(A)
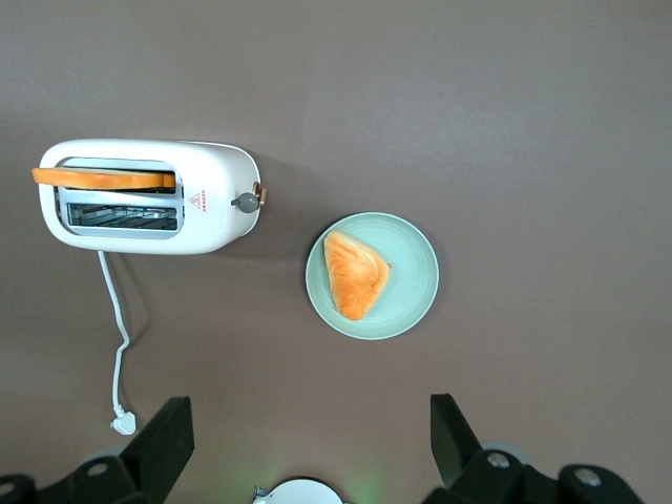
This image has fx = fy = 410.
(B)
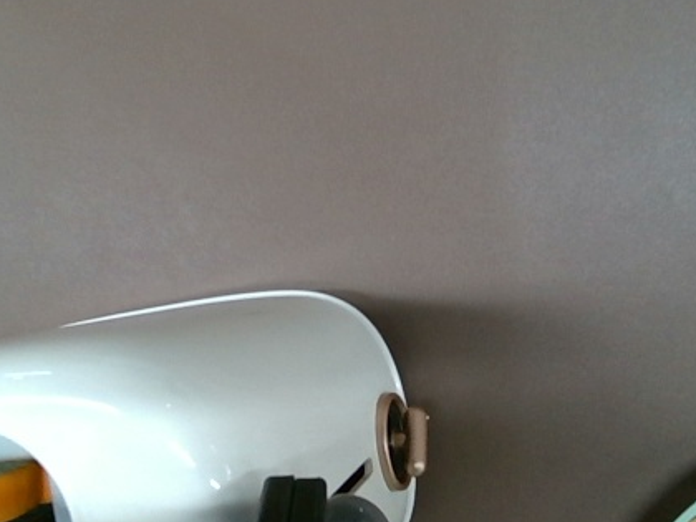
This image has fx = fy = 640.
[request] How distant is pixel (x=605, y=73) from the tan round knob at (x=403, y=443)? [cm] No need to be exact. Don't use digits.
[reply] seventeen centimetres
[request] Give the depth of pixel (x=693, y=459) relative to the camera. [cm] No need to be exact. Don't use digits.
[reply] twenty-six centimetres
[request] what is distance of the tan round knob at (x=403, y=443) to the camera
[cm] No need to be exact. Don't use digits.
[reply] twenty-three centimetres
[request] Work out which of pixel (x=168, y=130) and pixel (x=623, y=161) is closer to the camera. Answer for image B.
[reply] pixel (x=623, y=161)
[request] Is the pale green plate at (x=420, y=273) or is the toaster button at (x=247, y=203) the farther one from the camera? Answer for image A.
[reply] the pale green plate
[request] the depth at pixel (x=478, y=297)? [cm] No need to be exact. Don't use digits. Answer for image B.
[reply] twenty-nine centimetres
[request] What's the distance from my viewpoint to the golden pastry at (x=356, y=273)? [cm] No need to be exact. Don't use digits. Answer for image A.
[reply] fifty-eight centimetres
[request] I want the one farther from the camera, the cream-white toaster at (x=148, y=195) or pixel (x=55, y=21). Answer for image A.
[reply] pixel (x=55, y=21)
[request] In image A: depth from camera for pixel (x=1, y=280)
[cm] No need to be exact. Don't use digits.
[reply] sixty-five centimetres
